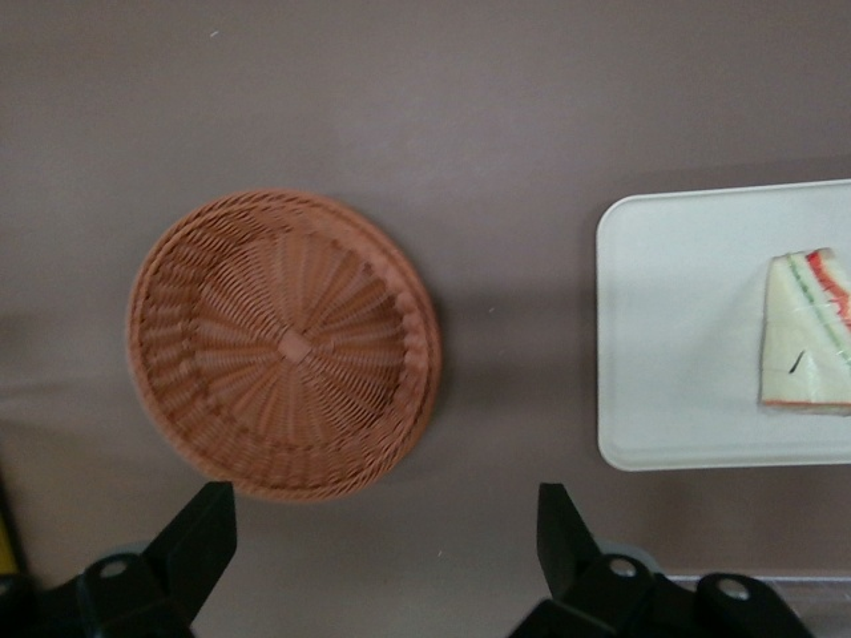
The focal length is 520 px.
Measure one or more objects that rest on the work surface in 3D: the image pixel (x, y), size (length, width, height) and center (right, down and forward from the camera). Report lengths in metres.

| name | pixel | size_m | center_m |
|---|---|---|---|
| brown wicker basket | [281, 342] | [0.281, 0.280, 0.057] | [-0.129, 0.026, 0.493] |

